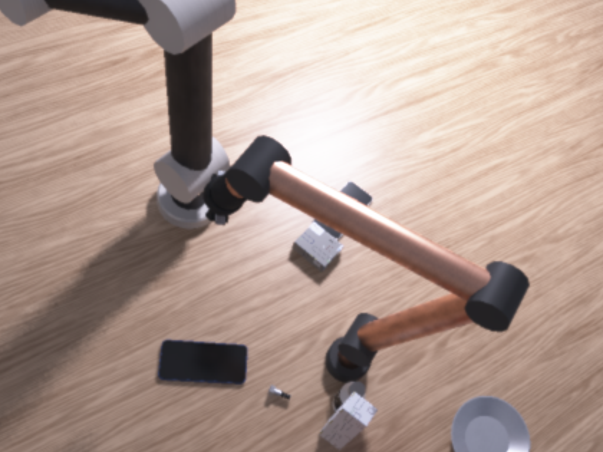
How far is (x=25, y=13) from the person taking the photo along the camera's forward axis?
1116mm

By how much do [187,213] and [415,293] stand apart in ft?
1.654

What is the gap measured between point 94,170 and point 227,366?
19.56 inches

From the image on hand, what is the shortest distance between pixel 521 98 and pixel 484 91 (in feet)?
0.344

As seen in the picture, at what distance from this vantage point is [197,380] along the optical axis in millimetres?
1390

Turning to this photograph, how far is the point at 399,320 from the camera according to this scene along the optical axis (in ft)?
3.909

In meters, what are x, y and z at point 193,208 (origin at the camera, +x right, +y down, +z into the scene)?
(-0.215, -0.034, 1.520)

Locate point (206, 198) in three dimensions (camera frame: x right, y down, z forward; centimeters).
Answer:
(-15.1, -4.3, 120.8)

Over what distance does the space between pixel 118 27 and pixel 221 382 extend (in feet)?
2.821

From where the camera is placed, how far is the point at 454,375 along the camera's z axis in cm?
149.2

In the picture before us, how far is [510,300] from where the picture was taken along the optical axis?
0.975 meters

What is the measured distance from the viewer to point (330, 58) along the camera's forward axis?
1822mm

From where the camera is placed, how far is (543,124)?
1.858m

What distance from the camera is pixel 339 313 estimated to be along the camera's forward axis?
59.51 inches
